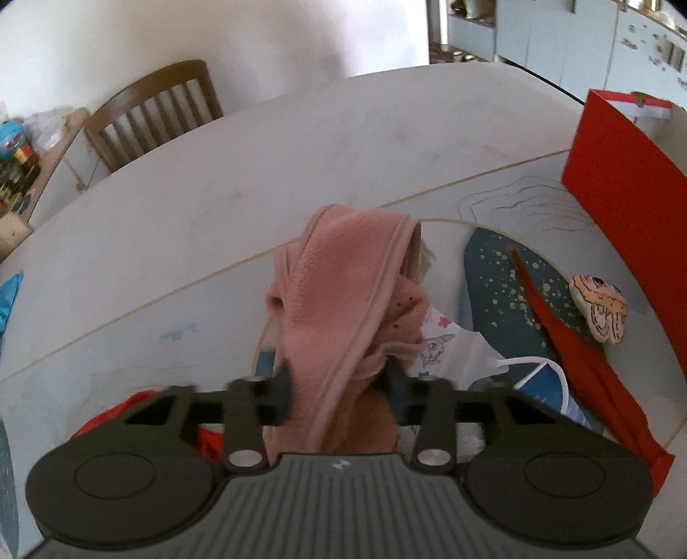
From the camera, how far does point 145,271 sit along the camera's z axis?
26.3 cm

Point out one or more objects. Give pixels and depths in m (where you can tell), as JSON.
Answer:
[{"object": "pink fleece garment", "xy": [344, 293]}, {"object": "small flat cartoon toy", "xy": [601, 310], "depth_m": 0.151}, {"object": "table", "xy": [215, 207], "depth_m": 0.293}, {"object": "blue mask", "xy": [545, 387], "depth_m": 0.138}]

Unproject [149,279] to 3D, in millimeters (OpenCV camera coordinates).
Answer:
(-175, -5, 258)

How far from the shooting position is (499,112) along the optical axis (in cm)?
32.9

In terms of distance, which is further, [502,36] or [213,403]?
[502,36]

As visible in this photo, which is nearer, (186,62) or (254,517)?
(254,517)

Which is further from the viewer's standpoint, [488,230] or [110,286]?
[110,286]

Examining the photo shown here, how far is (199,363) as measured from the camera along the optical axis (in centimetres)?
20.6

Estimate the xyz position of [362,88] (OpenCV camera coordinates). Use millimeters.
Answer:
(32, -275, 393)

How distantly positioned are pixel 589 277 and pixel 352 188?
206 mm

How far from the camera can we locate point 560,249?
0.692 feet

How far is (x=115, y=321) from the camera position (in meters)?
0.238

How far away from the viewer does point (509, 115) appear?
32.2cm

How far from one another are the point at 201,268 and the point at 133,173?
263 mm

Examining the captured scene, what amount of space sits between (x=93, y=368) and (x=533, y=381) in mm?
328

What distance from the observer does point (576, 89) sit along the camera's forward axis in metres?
1.329

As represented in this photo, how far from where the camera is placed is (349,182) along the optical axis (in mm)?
281

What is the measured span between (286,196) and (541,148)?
11.04 inches
